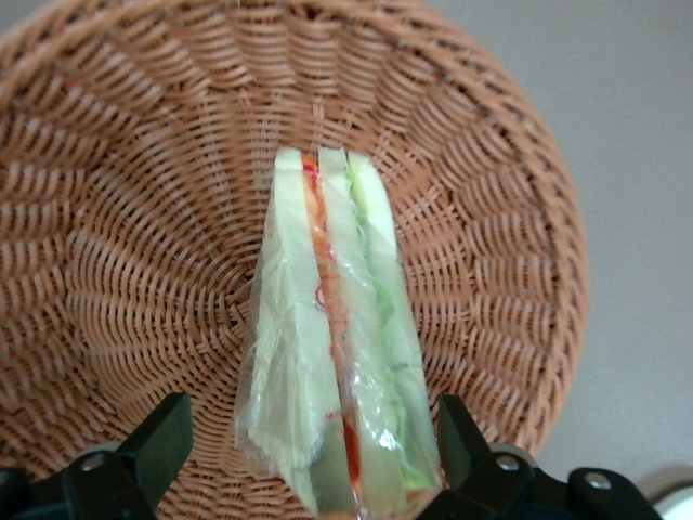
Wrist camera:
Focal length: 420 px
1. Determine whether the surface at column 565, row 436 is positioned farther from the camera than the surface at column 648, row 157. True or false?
True
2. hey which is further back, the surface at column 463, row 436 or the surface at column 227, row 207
Between the surface at column 463, row 436 and the surface at column 227, row 207, the object deeper in the scene is the surface at column 227, row 207.
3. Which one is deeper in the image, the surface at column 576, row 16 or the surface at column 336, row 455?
Between the surface at column 336, row 455 and the surface at column 576, row 16, the greater distance from the camera belongs to the surface at column 576, row 16.
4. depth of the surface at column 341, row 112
Seen from the camera, the surface at column 341, row 112 lies at a depth of 20.5 cm.
